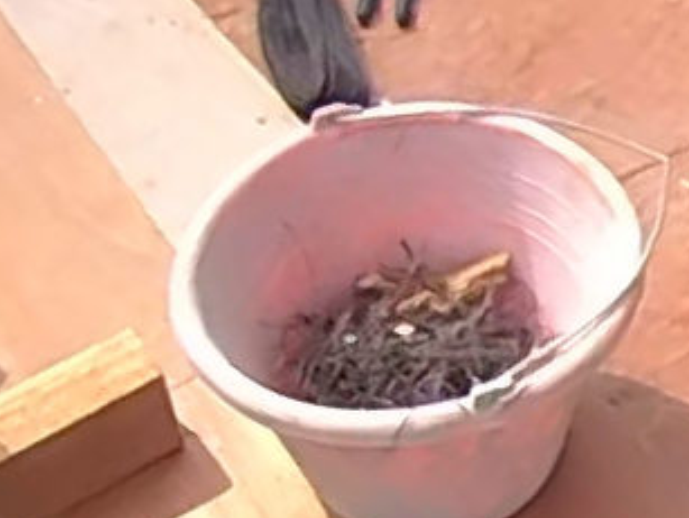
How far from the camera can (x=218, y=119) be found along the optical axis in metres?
1.133

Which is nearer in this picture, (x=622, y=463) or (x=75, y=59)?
(x=622, y=463)

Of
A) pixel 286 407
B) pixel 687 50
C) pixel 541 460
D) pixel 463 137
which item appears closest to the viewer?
pixel 286 407

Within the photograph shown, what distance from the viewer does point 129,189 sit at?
1.093 m

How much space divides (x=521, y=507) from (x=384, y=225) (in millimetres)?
193

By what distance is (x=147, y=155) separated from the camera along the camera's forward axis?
1.114 metres

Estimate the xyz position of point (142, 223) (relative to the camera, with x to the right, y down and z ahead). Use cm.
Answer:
(-15.5, -2.7, 108.1)

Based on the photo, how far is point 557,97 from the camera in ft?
3.668

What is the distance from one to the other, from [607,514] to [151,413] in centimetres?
28.5

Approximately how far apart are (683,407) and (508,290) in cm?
13.5

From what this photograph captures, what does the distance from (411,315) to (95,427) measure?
0.666 ft

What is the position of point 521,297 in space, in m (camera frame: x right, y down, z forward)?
(0.108, 0.023, 0.844)

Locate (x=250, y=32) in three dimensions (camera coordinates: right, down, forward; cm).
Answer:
(-8.1, -19.5, 121.4)

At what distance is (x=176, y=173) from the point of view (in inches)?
43.11

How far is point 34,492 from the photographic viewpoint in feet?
2.718

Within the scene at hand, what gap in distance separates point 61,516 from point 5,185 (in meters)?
0.343

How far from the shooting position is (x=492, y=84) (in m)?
1.139

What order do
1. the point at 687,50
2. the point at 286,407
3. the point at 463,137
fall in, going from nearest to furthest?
the point at 286,407, the point at 463,137, the point at 687,50

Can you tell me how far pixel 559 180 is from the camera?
802mm

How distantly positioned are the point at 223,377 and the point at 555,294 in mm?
228

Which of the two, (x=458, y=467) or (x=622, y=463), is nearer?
(x=458, y=467)

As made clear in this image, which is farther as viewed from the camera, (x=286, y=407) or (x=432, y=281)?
(x=432, y=281)

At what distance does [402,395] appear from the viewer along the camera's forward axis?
786mm
